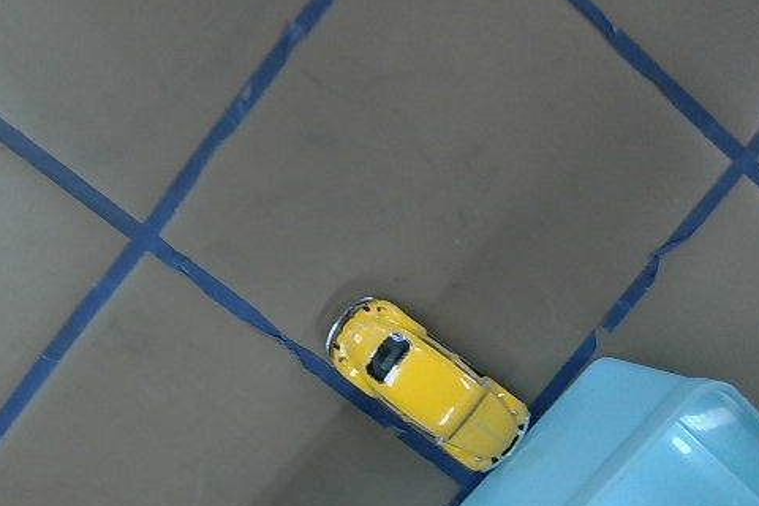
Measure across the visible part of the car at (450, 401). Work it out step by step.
Real size: about 12.2 cm
Edges: (338, 317), (512, 449)
Size in pixels = sqrt((512 - 338)^2 + (449 - 317)^2) = 218 px
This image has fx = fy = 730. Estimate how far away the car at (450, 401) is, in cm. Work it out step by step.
Depth = focal length * real size / size in pixels = 730 * 12.2 / 218 = 40.9 cm
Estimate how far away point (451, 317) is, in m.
0.416
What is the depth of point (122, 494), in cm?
41.9
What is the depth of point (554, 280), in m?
0.416
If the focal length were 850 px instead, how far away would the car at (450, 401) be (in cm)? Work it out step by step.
Depth = focal length * real size / size in pixels = 850 * 12.2 / 218 = 47.6 cm
